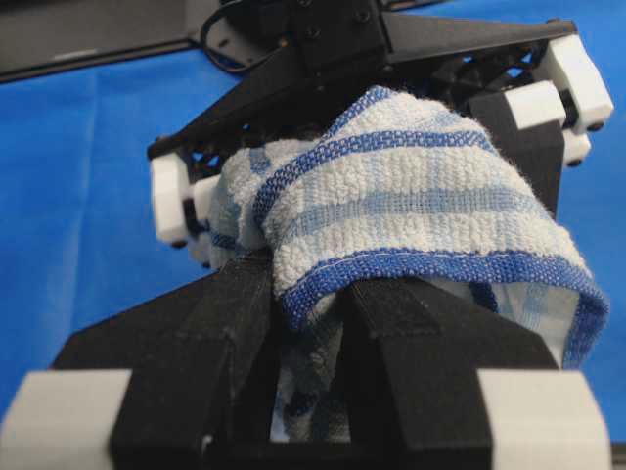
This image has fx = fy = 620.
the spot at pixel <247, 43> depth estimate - 58.6 cm
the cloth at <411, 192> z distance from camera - 13.1 cm
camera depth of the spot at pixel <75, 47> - 65.1 cm
